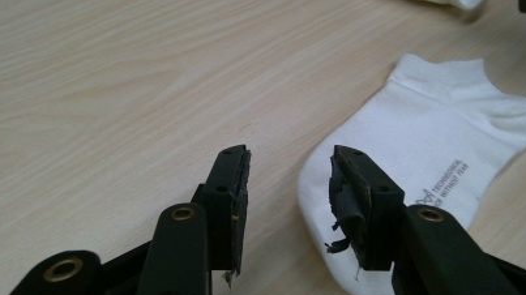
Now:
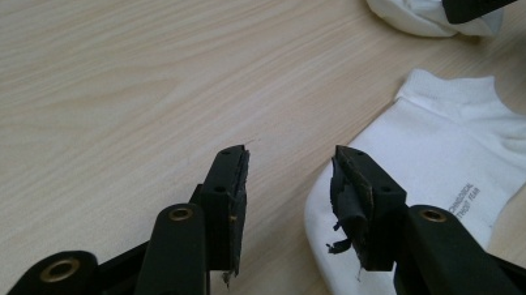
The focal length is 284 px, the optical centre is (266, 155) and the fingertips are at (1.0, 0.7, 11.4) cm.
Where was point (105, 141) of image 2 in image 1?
[112, 127]
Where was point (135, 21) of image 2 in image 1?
[138, 18]
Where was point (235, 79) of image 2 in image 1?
[233, 69]
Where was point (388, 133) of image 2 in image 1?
[379, 115]
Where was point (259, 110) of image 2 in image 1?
[255, 96]
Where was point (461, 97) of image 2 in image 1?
[451, 79]
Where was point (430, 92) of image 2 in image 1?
[420, 75]
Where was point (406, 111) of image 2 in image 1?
[396, 94]
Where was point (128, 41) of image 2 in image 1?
[132, 37]
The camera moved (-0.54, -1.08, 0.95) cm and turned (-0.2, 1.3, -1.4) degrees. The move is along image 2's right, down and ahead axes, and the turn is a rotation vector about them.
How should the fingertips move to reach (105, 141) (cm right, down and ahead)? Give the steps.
Match in image 1: (112, 127)
Lens distortion: small
Corrected for the turn = (112, 127) rotated by (0.2, -1.3, 1.4) degrees = (104, 122)
Parallax in y = 122 - 141 = -19 px
Pixels from centre = 122 - 155 = -33 px
Depth = (focal length * move down - pixels from centre * move ahead) / parallax = (284 * (-1.08) - (-33) * 0.95) / (-19) = (-306.72 - (-31.35)) / (-19) = -275.37 / (-19) = 14.5 cm
Right of the camera = (x - centre x) * depth / focal length = (105 - 266) * 14.5 / 284 = -8.2 cm
Down from the camera = (y - centre y) * depth / focal length = (141 - 155) * 14.5 / 284 = -0.7 cm
Offset = (right, down, depth) - fingertips = (-8.2, -0.7, 14.5) - (1.0, 0.7, 11.4) = (-9.2, -1.4, 3.1) cm
Between the fingers? no
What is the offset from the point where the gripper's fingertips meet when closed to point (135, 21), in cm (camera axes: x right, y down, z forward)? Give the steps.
Match in image 1: (138, 18)
Lens distortion: small
Corrected for the turn = (138, 18) rotated by (0.2, -1.3, 1.4) degrees = (133, 12)
Parallax in y = 12 - 21 = -9 px, too small to triangulate
Depth: about 19.1 cm
Right of the camera = (x - centre x) * depth / focal length = (135 - 266) * 19.1 / 284 = -8.8 cm
Down from the camera = (y - centre y) * depth / focal length = (21 - 155) * 19.1 / 284 = -9.0 cm
Offset = (right, down, depth) - fingertips = (-8.8, -9.0, 19.1) - (1.0, 0.7, 11.4) = (-9.8, -9.7, 7.7) cm
Between the fingers? no
